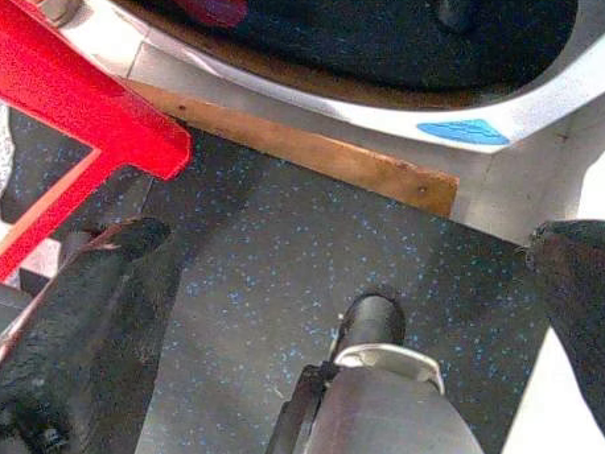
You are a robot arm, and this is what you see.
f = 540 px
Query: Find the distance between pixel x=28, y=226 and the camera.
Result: about 20.9 inches
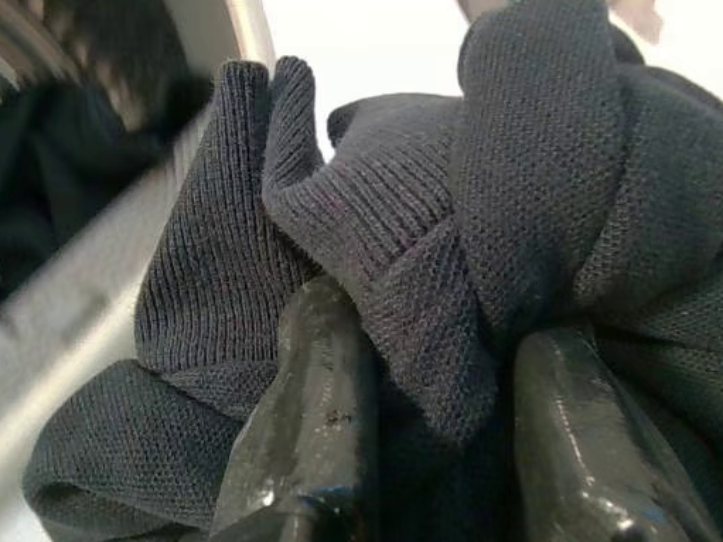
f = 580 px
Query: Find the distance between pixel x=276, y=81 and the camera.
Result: about 3.9 inches
